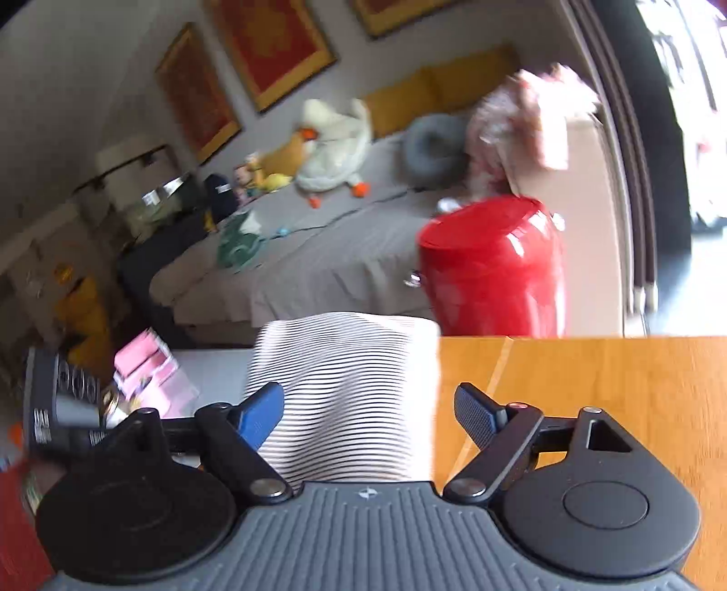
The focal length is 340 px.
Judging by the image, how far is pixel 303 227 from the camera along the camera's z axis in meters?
1.875

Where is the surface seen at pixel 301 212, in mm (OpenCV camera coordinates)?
(-379, -546, 1851)

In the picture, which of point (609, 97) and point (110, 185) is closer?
point (609, 97)

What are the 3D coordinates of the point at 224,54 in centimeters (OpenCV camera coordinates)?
(-97.3, -171.8, 166.5)

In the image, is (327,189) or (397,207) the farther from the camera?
(327,189)

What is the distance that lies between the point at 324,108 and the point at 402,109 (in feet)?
1.620

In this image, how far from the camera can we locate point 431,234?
21.91 inches

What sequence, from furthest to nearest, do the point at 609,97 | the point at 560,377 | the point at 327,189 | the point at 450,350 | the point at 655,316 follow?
the point at 327,189 → the point at 655,316 → the point at 609,97 → the point at 450,350 → the point at 560,377

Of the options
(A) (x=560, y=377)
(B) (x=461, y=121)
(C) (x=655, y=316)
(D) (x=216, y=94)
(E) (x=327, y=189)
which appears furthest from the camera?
(D) (x=216, y=94)

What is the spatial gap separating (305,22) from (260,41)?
362mm

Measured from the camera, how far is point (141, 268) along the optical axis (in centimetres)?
209.2

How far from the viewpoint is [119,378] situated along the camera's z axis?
0.872 metres

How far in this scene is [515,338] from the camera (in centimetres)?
29.6

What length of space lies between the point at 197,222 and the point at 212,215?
0.209 m

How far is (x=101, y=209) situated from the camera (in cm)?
206.4

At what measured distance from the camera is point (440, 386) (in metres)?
0.290

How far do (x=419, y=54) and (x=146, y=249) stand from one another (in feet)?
7.342

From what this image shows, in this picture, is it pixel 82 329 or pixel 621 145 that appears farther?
pixel 82 329

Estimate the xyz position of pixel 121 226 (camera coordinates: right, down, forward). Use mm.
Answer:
(-2060, -688, 2234)

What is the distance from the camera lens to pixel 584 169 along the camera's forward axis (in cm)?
55.2

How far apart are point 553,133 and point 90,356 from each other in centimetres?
262.5

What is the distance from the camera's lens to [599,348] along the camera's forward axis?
23.2 cm

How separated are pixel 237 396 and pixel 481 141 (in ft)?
2.656
